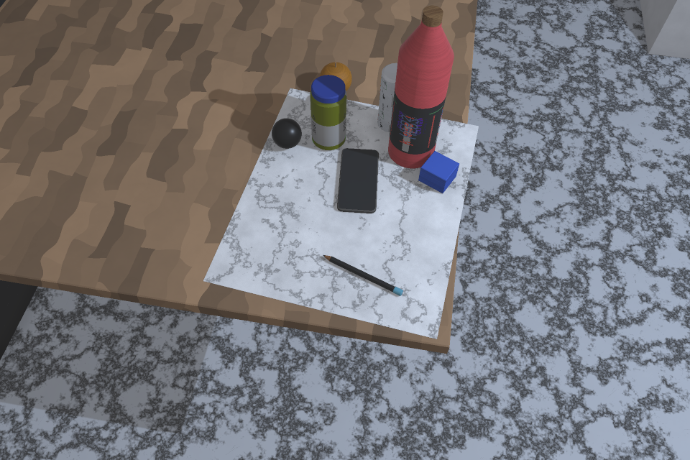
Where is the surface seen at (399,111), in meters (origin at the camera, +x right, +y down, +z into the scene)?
(0.094, -0.201, 1.043)

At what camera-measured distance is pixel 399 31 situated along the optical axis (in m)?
1.363

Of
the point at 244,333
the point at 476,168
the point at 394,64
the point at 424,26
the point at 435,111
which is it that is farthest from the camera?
the point at 476,168

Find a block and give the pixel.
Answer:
(438,172)

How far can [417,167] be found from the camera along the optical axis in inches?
45.00

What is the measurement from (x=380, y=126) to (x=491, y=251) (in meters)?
0.749

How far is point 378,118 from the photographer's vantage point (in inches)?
46.61

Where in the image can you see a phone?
(358, 181)

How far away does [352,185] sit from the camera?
1108mm

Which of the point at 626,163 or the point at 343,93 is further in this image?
the point at 626,163

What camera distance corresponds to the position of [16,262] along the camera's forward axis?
3.342ft

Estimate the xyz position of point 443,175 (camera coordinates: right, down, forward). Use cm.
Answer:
(17.5, -9.7, 108.5)

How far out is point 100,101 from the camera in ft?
4.028

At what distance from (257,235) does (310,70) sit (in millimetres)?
422

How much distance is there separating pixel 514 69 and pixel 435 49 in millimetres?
1411

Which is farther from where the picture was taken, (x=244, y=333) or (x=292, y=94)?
(x=244, y=333)

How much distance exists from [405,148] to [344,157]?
0.117 meters

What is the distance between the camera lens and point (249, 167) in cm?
113.9

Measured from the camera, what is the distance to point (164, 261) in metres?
1.025
